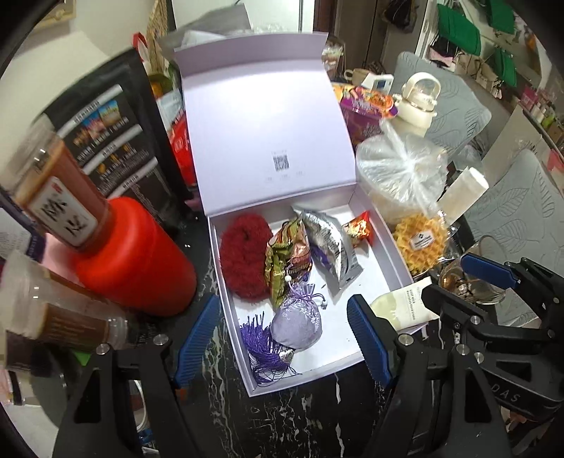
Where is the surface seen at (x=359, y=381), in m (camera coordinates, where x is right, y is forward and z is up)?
(0.102, 0.225, -0.186)

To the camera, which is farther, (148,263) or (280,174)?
(280,174)

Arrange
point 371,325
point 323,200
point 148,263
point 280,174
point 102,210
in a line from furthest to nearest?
point 323,200 > point 280,174 > point 148,263 > point 102,210 > point 371,325

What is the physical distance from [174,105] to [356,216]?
411mm

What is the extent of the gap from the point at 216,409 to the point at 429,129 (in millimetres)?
818

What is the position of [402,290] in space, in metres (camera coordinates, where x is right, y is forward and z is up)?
(0.147, 0.227, -0.063)

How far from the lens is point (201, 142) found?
252 millimetres

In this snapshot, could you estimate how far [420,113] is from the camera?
0.34m

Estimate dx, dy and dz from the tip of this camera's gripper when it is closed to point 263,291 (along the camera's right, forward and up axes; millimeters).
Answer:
(-20, 119, -28)

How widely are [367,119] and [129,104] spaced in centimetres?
36.9

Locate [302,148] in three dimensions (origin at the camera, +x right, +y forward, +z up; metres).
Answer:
(0.030, 0.275, 0.123)

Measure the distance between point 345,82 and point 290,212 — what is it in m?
0.58

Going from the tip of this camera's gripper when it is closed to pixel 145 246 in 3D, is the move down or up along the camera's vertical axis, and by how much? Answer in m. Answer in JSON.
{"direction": "up", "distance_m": 0.028}

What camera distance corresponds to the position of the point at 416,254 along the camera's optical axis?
26.7 cm

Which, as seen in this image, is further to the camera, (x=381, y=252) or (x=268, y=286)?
(x=381, y=252)

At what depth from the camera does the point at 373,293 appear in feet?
0.91

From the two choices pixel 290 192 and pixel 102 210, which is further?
pixel 290 192

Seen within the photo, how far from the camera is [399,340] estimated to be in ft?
0.23

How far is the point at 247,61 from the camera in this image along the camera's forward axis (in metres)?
0.24

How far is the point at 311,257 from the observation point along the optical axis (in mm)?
301

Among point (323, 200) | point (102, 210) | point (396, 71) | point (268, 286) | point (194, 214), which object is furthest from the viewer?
point (396, 71)

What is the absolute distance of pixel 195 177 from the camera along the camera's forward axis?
0.928 ft

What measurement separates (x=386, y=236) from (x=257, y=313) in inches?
7.77

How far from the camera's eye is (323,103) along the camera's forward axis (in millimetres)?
272

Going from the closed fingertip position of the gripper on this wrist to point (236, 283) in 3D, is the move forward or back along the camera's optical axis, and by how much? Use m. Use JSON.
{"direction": "forward", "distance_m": 0.113}

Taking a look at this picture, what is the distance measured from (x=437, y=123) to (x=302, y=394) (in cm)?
73.6

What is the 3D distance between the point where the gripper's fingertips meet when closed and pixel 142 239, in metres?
0.13
